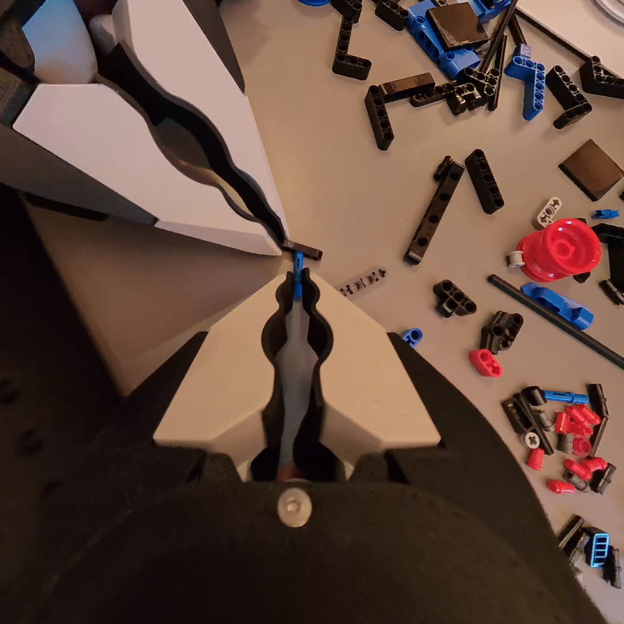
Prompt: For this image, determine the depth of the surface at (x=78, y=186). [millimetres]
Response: 81mm

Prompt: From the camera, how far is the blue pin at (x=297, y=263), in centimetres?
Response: 15.2cm

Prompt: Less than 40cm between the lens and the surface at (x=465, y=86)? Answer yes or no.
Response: yes

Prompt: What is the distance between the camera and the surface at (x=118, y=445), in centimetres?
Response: 6.1cm

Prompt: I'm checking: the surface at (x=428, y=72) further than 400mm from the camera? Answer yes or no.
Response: no

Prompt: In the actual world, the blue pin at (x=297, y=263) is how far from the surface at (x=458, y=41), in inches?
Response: 7.2in

